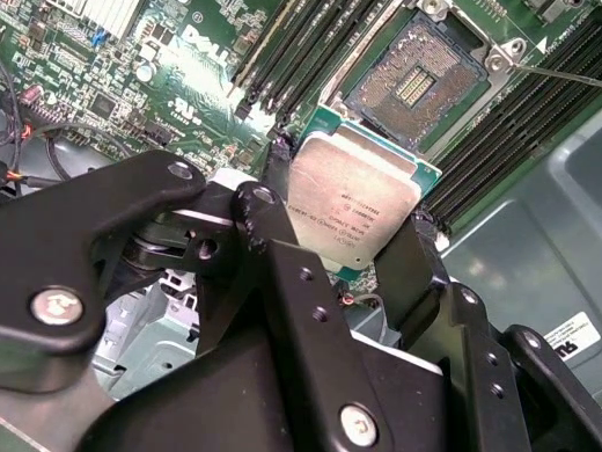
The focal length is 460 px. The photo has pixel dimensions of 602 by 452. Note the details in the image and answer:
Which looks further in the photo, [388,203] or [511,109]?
[511,109]

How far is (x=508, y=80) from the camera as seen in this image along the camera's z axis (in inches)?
9.53

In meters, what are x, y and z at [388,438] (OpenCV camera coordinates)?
(0.012, 0.030, 0.063)

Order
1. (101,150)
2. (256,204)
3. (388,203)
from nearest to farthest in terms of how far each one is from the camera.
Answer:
(256,204)
(388,203)
(101,150)

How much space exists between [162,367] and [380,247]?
0.547 feet

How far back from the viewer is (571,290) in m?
0.209

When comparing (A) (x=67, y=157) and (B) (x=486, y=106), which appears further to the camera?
(A) (x=67, y=157)

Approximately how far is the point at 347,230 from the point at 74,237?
93 millimetres

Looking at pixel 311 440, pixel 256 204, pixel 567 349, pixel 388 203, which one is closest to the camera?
pixel 311 440

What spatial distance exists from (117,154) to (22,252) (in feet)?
0.742

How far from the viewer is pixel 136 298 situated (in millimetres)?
299

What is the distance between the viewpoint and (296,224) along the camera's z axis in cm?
15.0

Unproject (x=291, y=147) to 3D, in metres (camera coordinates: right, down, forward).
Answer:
(-0.003, -0.024, 0.142)

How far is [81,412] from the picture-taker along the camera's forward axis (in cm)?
6.1

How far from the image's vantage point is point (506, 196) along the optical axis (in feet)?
0.911

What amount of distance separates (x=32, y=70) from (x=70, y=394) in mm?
243

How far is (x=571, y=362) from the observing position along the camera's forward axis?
190mm

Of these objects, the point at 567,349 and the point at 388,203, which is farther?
the point at 567,349

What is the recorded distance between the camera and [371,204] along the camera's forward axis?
0.146 m

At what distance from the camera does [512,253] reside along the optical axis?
9.94 inches

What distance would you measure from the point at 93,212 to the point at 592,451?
0.344 feet

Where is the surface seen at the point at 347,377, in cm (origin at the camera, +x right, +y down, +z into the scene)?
(0.7, 2.3, 6.9)

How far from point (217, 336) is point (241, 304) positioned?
0.46 inches
